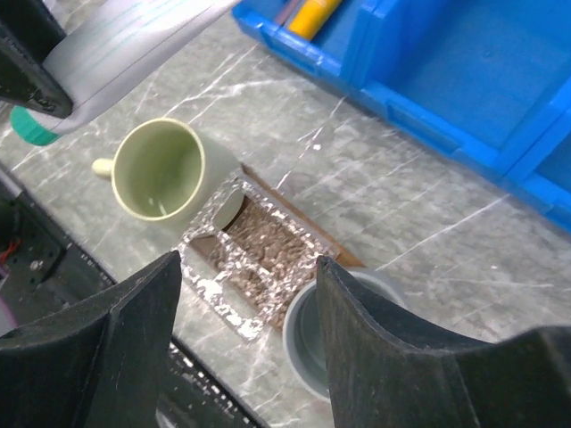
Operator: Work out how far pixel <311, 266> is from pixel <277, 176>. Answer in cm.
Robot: 15.8 centimeters
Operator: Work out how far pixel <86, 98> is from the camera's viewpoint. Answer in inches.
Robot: 7.2 inches
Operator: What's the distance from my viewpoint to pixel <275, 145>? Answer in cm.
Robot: 42.6 centimeters
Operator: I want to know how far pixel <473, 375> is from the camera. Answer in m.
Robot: 0.044 meters
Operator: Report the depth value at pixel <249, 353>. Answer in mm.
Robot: 396 millimeters
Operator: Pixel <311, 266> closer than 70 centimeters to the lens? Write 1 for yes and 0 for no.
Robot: 1
